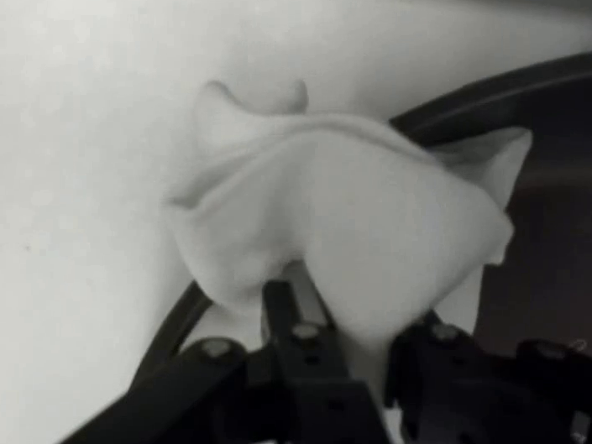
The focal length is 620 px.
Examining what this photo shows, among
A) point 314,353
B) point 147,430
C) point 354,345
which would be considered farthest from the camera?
point 354,345

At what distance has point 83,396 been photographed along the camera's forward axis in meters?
0.235

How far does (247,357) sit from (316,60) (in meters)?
0.124

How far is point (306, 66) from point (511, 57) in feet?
0.217

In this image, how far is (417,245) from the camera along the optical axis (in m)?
0.150

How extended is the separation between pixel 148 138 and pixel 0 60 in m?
0.059

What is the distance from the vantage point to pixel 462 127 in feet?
0.574

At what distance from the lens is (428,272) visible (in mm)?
148

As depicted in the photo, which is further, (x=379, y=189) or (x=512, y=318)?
(x=512, y=318)

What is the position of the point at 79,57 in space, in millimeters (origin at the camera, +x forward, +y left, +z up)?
(209, 76, 58)

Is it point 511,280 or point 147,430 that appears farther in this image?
point 511,280

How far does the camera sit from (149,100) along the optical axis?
0.699 ft

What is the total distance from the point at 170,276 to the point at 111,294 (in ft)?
0.080

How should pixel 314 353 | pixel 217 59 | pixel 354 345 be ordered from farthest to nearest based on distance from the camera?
pixel 217 59, pixel 354 345, pixel 314 353

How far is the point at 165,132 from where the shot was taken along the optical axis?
0.216m

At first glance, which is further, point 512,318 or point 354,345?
point 512,318

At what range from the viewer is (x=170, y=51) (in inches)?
8.28

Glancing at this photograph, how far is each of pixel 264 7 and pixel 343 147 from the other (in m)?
0.077

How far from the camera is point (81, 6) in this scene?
0.676 ft

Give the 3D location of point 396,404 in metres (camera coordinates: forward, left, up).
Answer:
(0.139, -0.022, -0.040)

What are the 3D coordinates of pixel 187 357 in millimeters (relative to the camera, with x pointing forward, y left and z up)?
(117, 21, -26)

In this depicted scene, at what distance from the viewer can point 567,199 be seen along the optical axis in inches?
8.55

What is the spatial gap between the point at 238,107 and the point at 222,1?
0.178 feet
